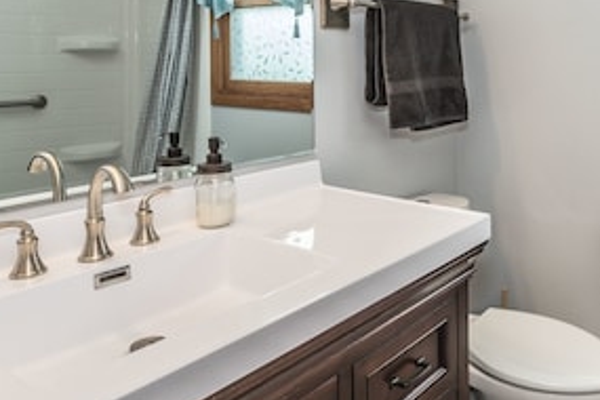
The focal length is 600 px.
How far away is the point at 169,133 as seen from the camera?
141cm

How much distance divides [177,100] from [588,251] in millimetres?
1345

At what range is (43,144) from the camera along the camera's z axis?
48.7 inches

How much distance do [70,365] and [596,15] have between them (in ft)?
5.34

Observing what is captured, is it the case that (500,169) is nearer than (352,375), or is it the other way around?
(352,375)

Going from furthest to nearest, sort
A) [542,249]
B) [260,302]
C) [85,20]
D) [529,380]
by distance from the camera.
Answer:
[542,249] → [529,380] → [85,20] → [260,302]

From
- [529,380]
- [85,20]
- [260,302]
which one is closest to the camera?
[260,302]

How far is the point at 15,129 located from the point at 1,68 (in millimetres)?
110

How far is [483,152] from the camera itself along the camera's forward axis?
2.09 metres

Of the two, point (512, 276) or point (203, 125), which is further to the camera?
point (512, 276)

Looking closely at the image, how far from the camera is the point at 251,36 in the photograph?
4.95 feet

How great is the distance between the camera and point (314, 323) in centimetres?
89

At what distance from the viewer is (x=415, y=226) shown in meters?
1.21

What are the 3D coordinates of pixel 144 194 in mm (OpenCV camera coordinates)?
(-298, -18, 1318)

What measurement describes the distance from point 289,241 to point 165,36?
0.54m

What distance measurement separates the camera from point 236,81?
1506 mm

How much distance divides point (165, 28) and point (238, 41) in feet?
0.62

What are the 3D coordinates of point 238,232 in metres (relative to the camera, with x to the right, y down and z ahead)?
(-0.11, 0.06, 1.29)

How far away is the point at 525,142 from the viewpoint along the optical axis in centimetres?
196

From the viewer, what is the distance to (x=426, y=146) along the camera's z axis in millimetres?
2046

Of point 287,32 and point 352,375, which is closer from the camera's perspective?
point 352,375

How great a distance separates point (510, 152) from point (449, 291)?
993mm

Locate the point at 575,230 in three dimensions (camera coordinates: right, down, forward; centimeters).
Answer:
(91, 11, 188)
